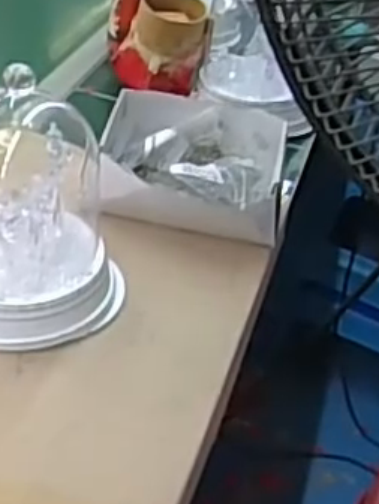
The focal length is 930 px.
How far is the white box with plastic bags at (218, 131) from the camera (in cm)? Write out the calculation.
Edges: (99, 146), (280, 183)
Physical span ~ 19.5 cm
Span in the image = sqrt((280 - 99)**2 + (183 - 146)**2) = 185 px
Distance from the camera = focal length * physical span / span in the image = 930 * 19.5 / 185 = 98.0 cm
